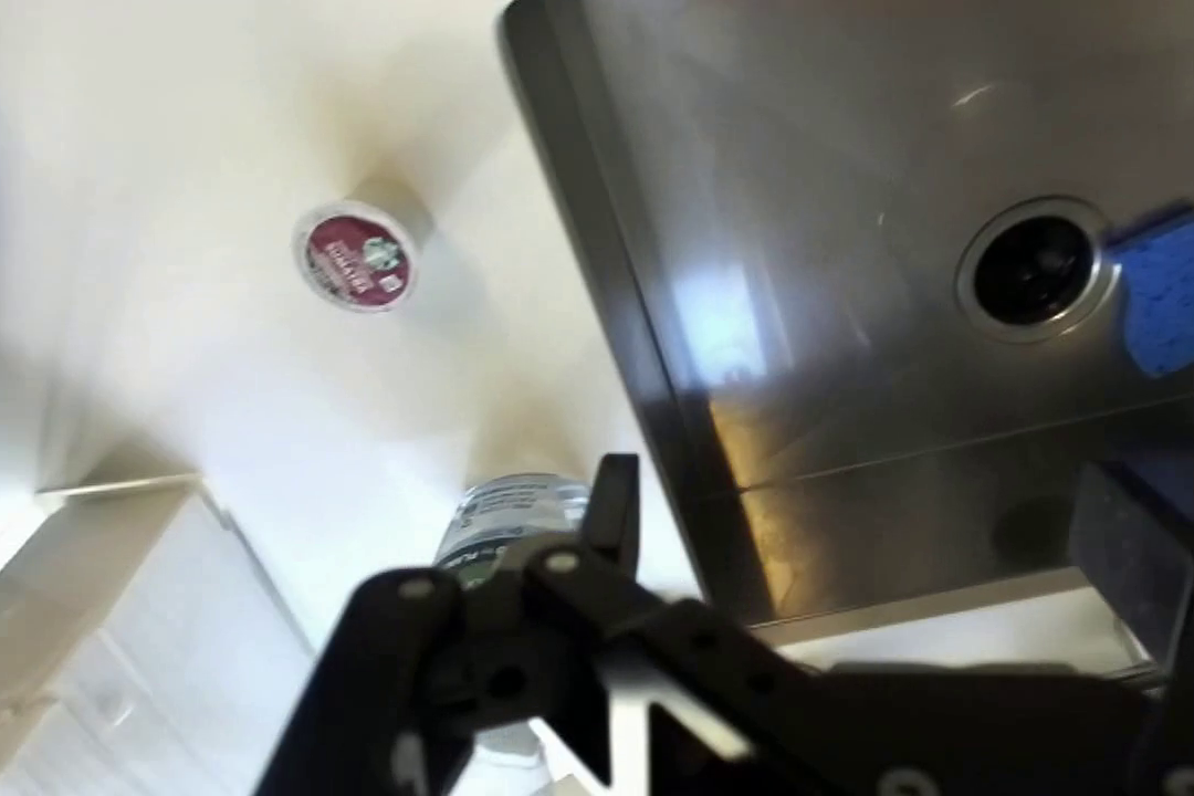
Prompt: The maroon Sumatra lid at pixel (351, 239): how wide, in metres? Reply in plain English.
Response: Side to side, the width of the maroon Sumatra lid at pixel (351, 239) is about 0.045 metres.

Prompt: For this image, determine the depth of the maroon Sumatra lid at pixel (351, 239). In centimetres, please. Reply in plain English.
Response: The maroon Sumatra lid at pixel (351, 239) sits 31.6 centimetres from the camera.

